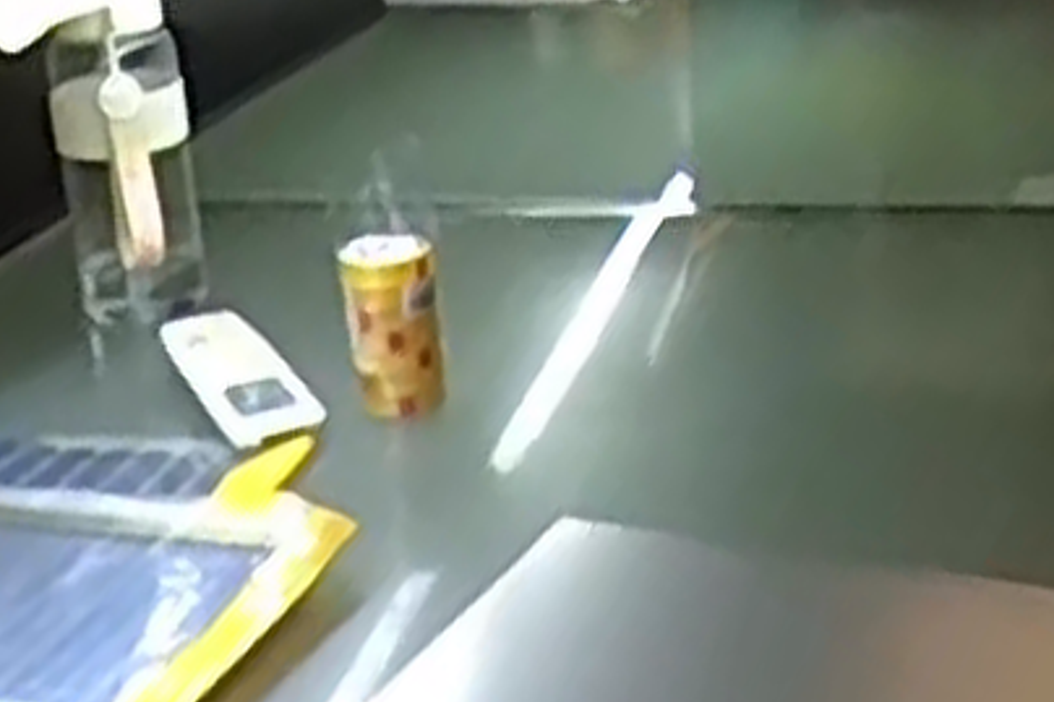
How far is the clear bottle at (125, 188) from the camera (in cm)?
122.6
